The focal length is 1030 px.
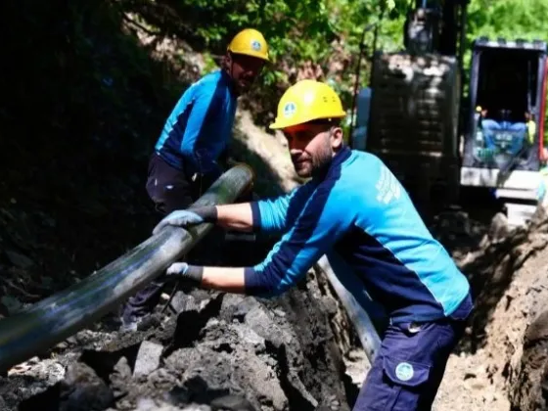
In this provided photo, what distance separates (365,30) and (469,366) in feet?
20.7

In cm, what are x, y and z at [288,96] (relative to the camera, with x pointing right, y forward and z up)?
(6, 439, 47)

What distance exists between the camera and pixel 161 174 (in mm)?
6814

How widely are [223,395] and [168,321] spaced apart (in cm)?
146

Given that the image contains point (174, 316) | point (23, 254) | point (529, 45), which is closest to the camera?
point (174, 316)

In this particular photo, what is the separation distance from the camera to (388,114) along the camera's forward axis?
16428 mm

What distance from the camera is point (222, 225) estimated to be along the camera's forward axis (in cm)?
475

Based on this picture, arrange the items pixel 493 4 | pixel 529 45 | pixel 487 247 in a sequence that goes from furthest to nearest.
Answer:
pixel 493 4, pixel 529 45, pixel 487 247

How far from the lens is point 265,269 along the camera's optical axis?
4.35 metres

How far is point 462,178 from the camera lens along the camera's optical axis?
59.2ft

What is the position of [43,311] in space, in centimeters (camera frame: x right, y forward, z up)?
(-76, 342, -35)

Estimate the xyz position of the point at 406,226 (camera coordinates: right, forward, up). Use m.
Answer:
(0.56, 4.35, -0.09)

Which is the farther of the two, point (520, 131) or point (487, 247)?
point (520, 131)

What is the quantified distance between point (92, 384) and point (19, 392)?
1.29 m

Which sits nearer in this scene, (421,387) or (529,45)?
(421,387)

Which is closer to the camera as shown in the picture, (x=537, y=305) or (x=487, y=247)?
(x=537, y=305)

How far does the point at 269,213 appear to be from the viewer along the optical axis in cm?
461

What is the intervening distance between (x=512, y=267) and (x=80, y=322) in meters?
8.57

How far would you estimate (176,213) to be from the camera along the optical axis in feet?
15.4

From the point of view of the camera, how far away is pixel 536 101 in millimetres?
18429

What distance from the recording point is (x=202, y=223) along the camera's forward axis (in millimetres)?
4766

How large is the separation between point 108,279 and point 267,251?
418cm

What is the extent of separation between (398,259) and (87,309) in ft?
4.50
